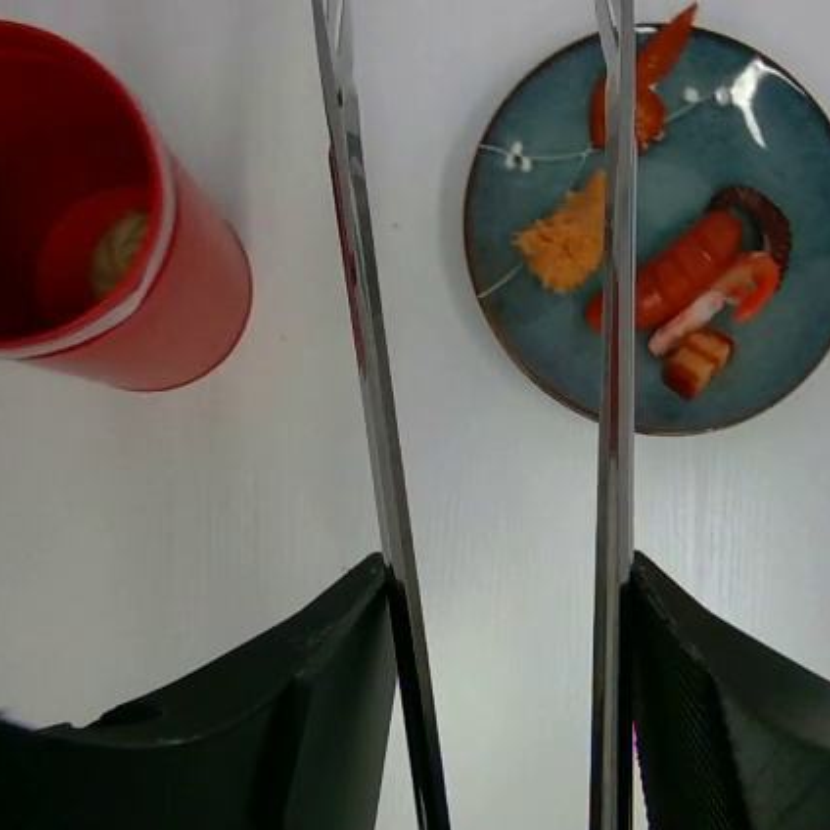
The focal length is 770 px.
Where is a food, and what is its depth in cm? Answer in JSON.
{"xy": [562, 245], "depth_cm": 36.9}
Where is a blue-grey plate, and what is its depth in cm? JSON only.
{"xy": [746, 126], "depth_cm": 40.6}
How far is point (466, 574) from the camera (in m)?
0.408
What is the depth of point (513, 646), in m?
0.412
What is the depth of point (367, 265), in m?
0.399
